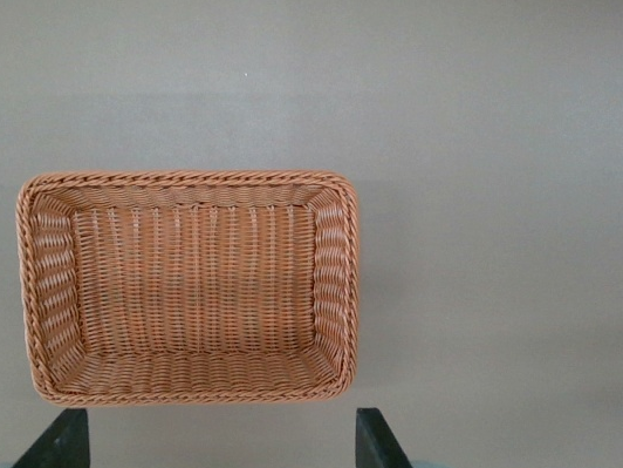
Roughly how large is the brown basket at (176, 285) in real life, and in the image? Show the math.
Physical size ~ 32.4 cm
Edge pixels: (22, 289), (357, 286)
Size in pixels = sqrt((357 - 22)**2 + (289 - 286)**2) = 335 px
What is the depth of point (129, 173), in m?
0.44
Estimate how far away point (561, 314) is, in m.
0.56
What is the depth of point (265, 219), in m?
0.51
